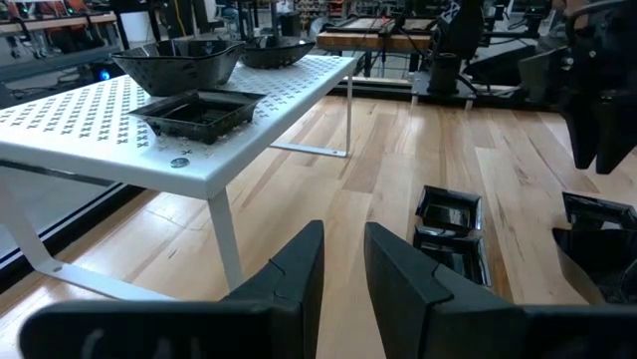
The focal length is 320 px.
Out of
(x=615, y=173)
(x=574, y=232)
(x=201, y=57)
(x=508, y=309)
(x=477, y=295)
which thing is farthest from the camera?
(x=615, y=173)

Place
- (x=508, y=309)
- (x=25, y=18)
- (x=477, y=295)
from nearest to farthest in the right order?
(x=508, y=309), (x=477, y=295), (x=25, y=18)

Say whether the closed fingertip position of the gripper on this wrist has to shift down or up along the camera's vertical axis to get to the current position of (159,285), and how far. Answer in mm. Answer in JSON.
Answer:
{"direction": "down", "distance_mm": 69}

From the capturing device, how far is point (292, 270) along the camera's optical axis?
0.070 m

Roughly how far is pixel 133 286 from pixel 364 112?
0.502 meters

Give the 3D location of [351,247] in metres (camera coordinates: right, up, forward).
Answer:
(0.030, -0.063, 0.311)

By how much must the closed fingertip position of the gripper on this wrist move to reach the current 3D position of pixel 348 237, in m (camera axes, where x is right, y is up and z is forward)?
(0.018, -0.036, 0.215)

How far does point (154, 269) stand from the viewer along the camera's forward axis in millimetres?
291

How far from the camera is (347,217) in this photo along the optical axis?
0.352 meters

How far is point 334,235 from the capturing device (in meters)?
0.327

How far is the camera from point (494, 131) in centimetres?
55.2

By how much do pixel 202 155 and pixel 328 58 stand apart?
296 millimetres

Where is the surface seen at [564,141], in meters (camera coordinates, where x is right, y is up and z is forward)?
(0.395, 0.067, 0.516)

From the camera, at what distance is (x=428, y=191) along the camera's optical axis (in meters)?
0.368

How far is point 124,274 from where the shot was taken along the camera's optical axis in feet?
0.937

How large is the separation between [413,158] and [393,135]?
0.087m

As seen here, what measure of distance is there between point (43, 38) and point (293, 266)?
4114mm

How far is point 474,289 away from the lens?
0.210 feet

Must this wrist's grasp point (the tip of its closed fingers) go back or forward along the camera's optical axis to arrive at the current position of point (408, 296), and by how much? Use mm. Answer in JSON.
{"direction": "back", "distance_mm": 40}

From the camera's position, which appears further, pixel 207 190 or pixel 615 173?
pixel 615 173

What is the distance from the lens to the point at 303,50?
0.385 meters

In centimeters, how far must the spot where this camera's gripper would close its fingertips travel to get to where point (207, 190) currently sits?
8.6

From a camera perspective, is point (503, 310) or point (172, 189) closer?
point (503, 310)

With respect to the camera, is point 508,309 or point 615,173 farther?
point 615,173

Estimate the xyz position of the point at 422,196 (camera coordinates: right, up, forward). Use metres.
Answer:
(0.116, -0.016, 0.366)

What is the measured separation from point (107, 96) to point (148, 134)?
0.118 metres

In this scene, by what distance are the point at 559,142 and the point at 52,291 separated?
26.65 inches
